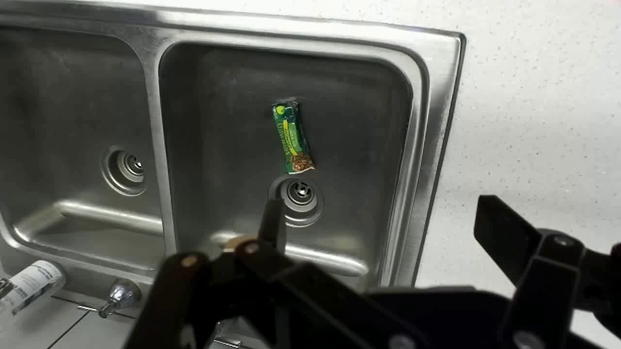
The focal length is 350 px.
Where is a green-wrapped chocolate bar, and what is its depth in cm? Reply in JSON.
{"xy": [285, 110], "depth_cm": 59.2}
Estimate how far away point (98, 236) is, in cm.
76.9
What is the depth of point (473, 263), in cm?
50.4
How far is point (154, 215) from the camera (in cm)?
77.9
